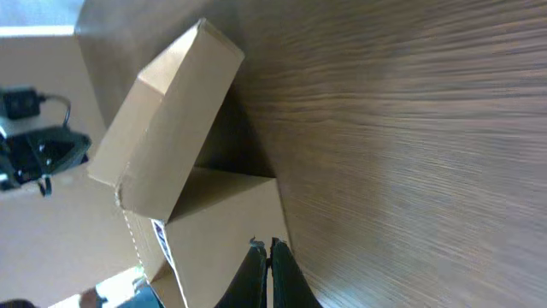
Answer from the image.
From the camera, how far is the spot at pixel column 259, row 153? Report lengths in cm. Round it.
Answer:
25 cm
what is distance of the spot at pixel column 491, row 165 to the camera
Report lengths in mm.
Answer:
117 mm
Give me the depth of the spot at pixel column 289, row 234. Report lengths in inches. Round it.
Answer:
10 in
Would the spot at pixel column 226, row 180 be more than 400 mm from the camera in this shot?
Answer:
no
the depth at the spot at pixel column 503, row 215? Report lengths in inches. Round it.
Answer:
5 in
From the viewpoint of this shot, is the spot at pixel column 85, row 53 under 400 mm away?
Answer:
no
